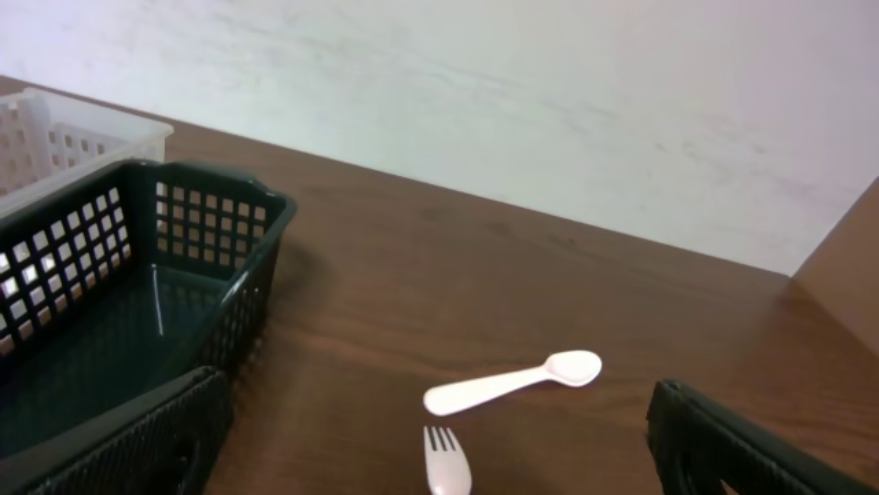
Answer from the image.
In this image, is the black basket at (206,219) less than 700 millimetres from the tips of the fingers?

yes

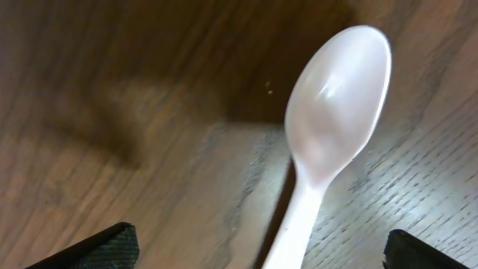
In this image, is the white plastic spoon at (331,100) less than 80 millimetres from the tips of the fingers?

yes

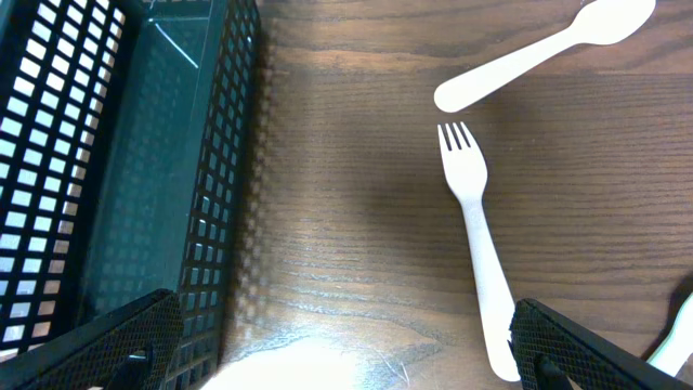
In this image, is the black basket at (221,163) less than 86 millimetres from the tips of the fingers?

no

